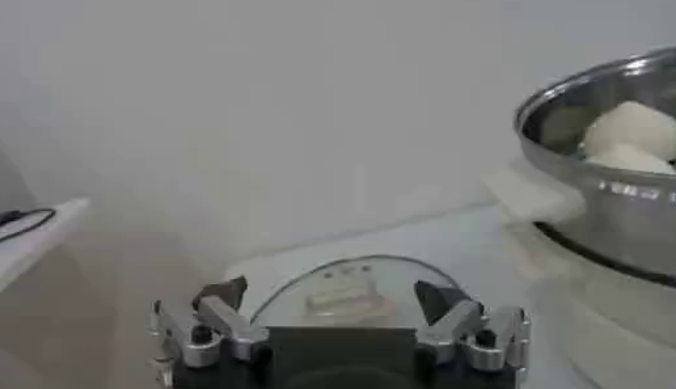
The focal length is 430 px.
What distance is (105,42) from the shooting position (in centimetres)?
63.0

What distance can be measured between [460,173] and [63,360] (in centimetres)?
92.5

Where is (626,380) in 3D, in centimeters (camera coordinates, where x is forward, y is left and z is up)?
(34.9, -22.0, -14.2)

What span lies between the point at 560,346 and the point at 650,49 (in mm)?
423

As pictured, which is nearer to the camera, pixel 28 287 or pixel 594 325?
pixel 594 325

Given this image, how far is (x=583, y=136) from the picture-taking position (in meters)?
0.438

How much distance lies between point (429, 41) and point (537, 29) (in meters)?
0.143

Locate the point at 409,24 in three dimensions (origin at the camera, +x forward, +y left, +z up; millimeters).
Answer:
(600, -98, 237)

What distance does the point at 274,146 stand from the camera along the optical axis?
68.7 centimetres

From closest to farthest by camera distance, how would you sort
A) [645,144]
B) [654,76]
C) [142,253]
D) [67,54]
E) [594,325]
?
[594,325], [645,144], [654,76], [67,54], [142,253]

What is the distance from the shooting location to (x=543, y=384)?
1.346 ft

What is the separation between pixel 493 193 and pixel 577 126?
0.167 m

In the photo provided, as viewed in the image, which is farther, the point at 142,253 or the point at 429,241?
the point at 142,253

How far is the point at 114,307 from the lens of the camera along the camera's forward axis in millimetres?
851

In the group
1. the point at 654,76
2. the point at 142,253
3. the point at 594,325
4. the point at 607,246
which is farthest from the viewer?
the point at 142,253

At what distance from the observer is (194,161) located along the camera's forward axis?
70.6cm

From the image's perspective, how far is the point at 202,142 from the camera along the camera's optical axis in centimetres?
69.1

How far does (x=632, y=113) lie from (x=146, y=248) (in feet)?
2.464

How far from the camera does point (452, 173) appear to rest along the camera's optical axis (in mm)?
689

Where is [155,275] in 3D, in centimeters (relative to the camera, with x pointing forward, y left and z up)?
(81.1, 35.1, -15.6)

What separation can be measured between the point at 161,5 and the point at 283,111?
23.4 centimetres

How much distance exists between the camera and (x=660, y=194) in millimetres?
252

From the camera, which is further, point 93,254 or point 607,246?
point 93,254
